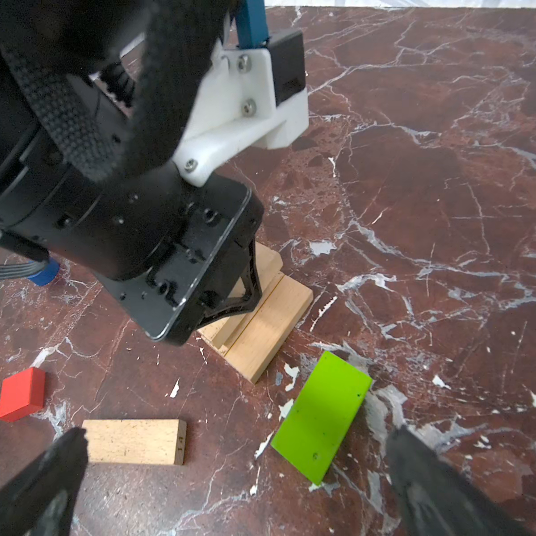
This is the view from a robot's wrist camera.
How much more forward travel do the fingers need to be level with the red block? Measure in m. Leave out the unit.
0.120
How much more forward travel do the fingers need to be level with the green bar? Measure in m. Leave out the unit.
0.045
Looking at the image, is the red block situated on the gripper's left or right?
left
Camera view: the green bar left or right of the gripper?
right
